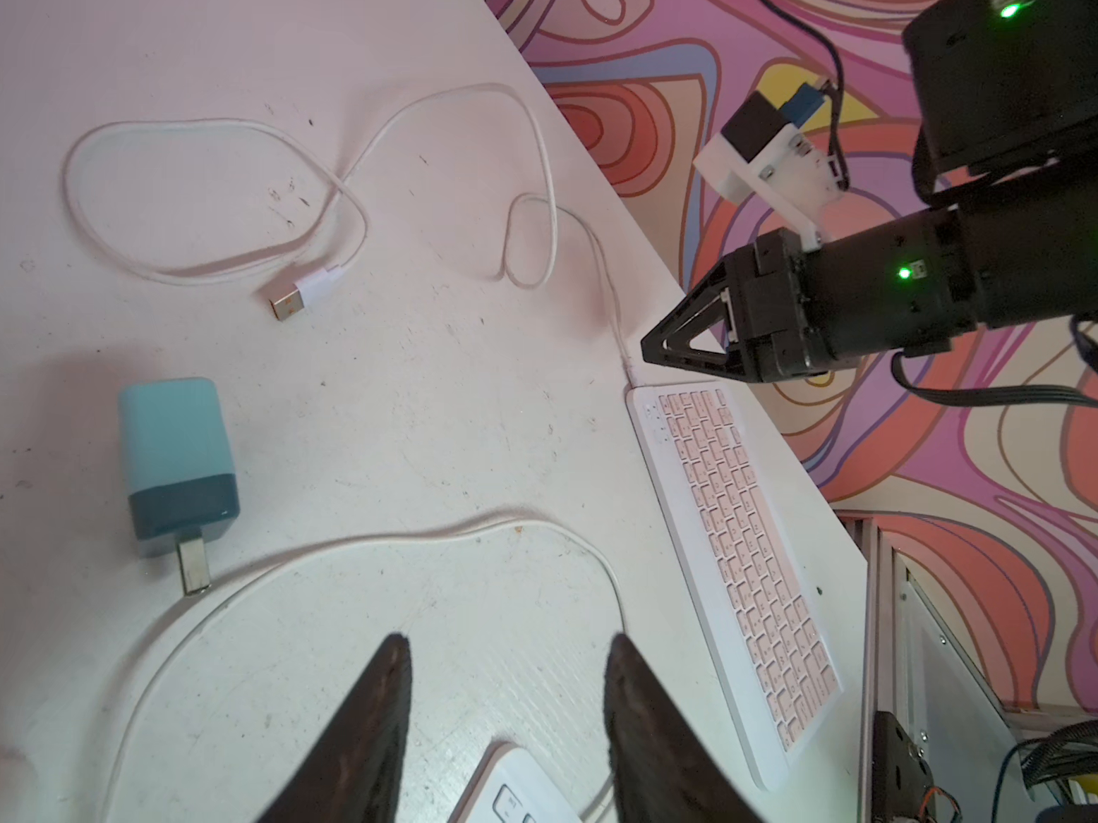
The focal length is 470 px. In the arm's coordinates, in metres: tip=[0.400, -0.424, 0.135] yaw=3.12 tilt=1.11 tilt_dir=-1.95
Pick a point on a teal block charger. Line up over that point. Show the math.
Teal block charger: pixel (177, 461)
Spot straight below the gripper: (324, 671)
Gap right in the image ≈ -0.066 m
Gap up in the image ≈ 0.050 m
Image right, in the arm's axes = (cos(yaw), sin(yaw)) = (cos(3.12), sin(3.12)) = (-1.000, 0.022)
Image up, in the arm's axes = (-sin(yaw), cos(yaw)) = (-0.022, -1.000)
Move = gap right × image right + gap up × image up = -0.066 × (-1.000, 0.022) + 0.050 × (-0.022, -1.000) = (0.065, -0.051) m
New position = tip + move = (0.400, -0.424) + (0.065, -0.051) = (0.465, -0.475) m
Length of the move = √(0.065² + (-0.051)²) = 0.083 m
Lined up before moving (within 0.02 m)? 0.083 ≥ 0.02, so no
